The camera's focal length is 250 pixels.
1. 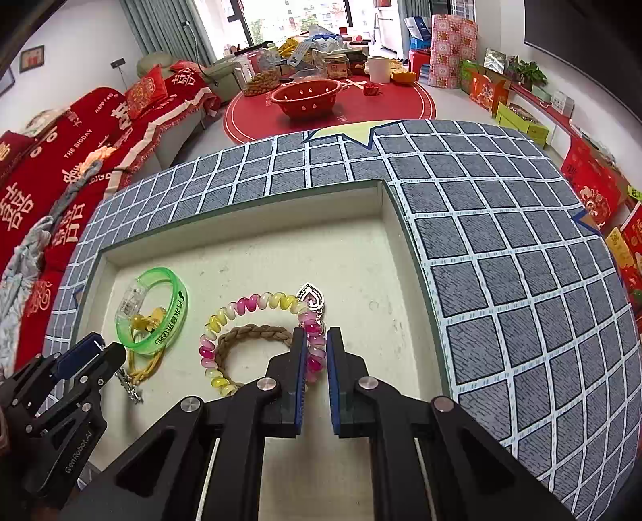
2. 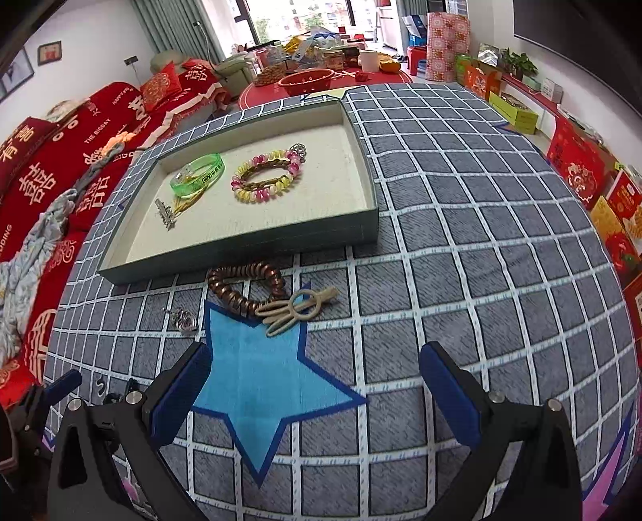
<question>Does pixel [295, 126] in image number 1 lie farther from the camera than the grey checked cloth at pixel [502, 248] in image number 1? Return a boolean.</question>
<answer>true</answer>
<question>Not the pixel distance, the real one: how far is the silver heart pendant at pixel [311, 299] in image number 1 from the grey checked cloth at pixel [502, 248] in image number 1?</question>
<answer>Close to 0.151 m.</answer>
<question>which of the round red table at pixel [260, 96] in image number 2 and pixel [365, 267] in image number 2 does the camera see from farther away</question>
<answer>It would be the round red table at pixel [260, 96] in image number 2.</answer>
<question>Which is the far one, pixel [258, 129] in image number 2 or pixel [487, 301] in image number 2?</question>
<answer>My answer is pixel [258, 129] in image number 2.</answer>
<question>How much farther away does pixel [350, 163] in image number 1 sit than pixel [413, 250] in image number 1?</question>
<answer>Pixel [350, 163] in image number 1 sits 0.104 m further back.</answer>
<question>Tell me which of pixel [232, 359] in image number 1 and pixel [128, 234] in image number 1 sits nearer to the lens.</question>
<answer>Pretty sure it's pixel [232, 359] in image number 1.</answer>
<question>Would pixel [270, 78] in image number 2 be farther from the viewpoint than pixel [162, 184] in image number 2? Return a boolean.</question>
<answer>true</answer>
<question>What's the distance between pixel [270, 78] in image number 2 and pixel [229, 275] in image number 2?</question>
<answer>Roughly 1.106 m.</answer>
